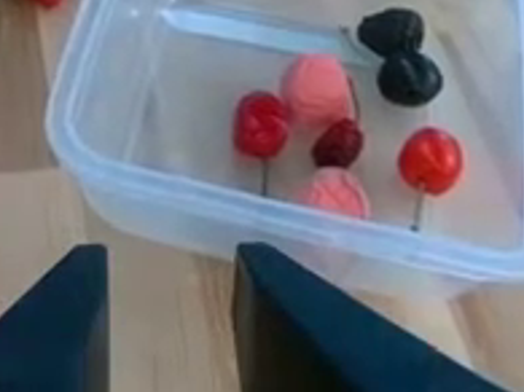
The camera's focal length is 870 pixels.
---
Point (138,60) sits 367 millimetres from the camera.
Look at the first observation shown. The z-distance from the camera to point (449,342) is 334 millimetres.
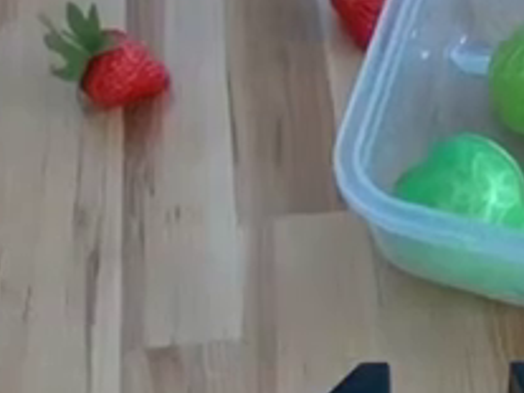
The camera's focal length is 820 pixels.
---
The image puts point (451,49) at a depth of 360 millimetres.
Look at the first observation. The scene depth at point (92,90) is 302 millimetres.
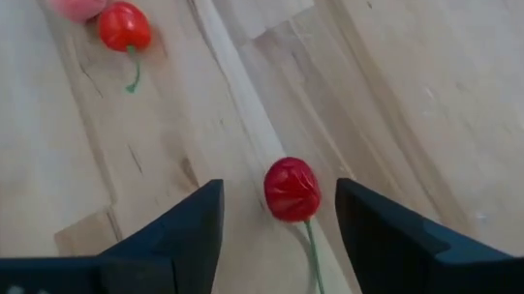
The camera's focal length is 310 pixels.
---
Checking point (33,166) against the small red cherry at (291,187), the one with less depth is the small red cherry at (291,187).
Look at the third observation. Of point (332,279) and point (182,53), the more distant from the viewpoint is point (182,53).
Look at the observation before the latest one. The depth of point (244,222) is 318 millimetres.
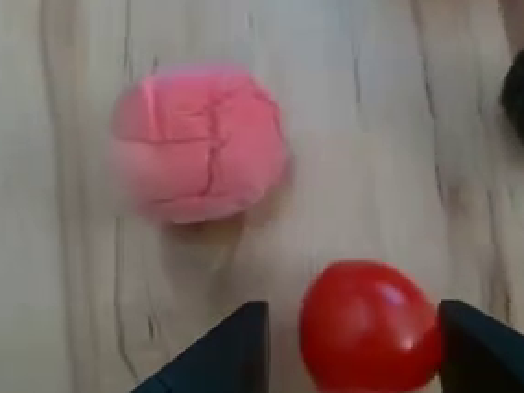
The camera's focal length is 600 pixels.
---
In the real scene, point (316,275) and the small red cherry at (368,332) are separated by 21 millimetres, point to point.
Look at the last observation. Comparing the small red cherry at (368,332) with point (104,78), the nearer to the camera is the small red cherry at (368,332).
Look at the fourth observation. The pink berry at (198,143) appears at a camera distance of 102 millimetres.
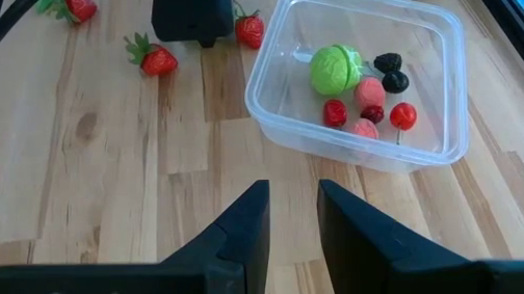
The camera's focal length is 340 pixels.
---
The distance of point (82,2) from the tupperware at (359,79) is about 301 millimetres.
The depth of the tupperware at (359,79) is 319 millimetres.
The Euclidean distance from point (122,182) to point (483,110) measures 355 millimetres.
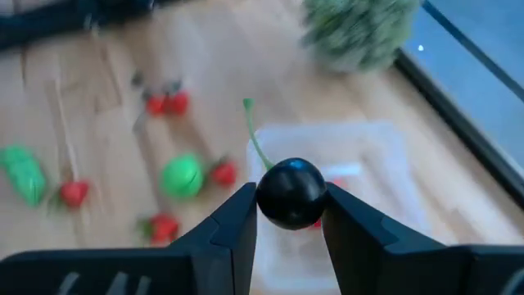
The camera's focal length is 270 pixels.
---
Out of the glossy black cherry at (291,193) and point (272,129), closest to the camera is the glossy black cherry at (291,193).
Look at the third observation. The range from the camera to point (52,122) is 172 millimetres.
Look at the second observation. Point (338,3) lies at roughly 369 millimetres from the camera.
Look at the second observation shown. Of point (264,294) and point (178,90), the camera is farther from point (178,90).
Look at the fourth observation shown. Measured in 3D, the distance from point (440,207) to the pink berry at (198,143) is 47 millimetres.
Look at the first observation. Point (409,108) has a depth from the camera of 386 millimetres.
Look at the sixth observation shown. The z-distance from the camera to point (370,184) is 342 millimetres.
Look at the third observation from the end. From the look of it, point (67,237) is 122 millimetres from the camera.
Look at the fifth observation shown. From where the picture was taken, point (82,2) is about 358 millimetres away.
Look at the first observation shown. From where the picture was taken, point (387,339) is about 83 millimetres away.
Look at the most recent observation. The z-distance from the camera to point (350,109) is 390 millimetres.
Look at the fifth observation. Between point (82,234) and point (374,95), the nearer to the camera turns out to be point (82,234).
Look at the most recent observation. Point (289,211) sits 93 millimetres from the camera.
